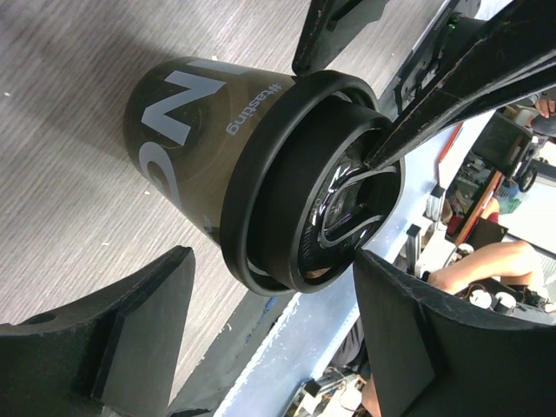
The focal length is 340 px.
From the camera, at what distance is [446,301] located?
0.09 metres

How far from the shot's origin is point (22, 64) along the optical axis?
0.396 ft

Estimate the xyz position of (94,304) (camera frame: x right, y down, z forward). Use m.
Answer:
(-0.044, 0.023, 0.081)

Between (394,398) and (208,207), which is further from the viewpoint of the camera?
(208,207)

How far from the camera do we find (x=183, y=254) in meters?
0.13

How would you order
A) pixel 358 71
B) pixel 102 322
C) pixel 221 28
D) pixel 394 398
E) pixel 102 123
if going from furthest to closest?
1. pixel 358 71
2. pixel 221 28
3. pixel 102 123
4. pixel 394 398
5. pixel 102 322

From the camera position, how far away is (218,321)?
315mm

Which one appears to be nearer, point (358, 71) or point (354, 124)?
point (354, 124)

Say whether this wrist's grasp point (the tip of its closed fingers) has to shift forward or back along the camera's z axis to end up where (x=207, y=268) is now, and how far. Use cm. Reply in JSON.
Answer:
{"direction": "forward", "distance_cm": 11.5}

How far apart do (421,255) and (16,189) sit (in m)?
1.04

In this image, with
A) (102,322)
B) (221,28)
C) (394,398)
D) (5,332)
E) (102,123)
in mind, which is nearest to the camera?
(5,332)

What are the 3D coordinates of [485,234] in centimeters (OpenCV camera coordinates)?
(151.3, 18.0, 248.0)

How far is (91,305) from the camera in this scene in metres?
0.08

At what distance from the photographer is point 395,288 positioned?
9.3cm

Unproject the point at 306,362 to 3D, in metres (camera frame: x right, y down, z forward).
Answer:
(0.051, 0.284, 0.634)

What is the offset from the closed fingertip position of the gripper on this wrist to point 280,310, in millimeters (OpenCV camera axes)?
(5, 103, 264)

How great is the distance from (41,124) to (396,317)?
0.482ft

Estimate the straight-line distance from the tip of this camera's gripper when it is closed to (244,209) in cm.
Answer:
5.4

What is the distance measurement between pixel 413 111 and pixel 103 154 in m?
0.14

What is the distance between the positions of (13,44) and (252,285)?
0.383ft

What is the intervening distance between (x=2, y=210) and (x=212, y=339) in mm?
228

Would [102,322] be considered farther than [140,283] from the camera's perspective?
No

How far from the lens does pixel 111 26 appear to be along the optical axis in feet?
0.45

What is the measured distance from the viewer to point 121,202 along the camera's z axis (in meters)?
0.18

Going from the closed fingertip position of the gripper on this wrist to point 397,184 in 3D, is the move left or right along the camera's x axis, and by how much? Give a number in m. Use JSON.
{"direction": "right", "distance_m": 0.051}

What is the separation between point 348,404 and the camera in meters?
0.93

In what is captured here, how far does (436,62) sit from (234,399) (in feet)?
1.59
